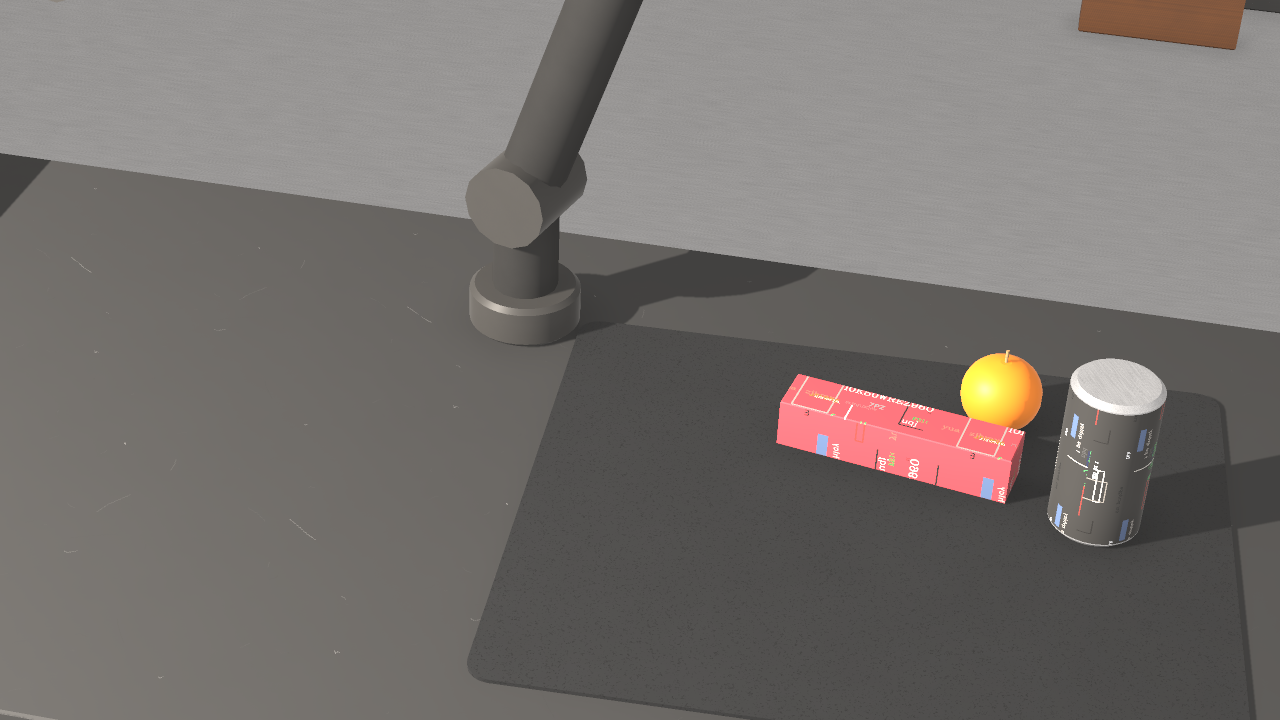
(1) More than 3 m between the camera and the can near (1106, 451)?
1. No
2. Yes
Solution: 1.
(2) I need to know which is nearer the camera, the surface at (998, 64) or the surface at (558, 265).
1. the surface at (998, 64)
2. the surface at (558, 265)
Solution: 2.
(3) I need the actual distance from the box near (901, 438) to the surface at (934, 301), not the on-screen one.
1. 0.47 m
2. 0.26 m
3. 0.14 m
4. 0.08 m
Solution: 2.
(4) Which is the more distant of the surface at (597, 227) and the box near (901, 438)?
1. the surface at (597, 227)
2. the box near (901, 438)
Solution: 1.
